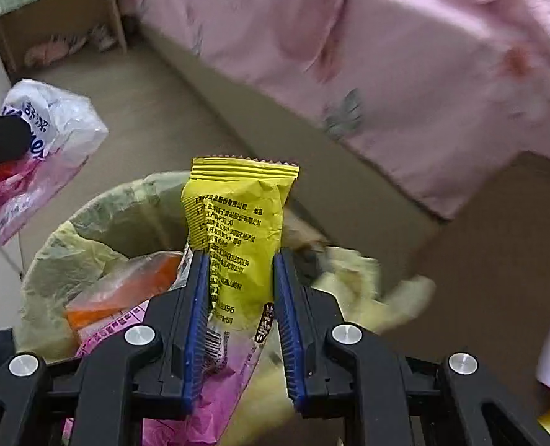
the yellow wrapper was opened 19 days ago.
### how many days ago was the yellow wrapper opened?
it was opened 19 days ago.

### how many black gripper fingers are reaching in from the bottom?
there are two black gripper fingers.

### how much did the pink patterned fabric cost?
i can't tell what the fabric cost from a photo.

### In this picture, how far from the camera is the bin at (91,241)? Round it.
That's 27 cm.

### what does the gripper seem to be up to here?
it looks like it's putting a wrapper into, or taking one out of, a bag-lined container.

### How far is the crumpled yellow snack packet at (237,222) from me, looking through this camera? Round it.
Roughly 13 cm from the viewpoint.

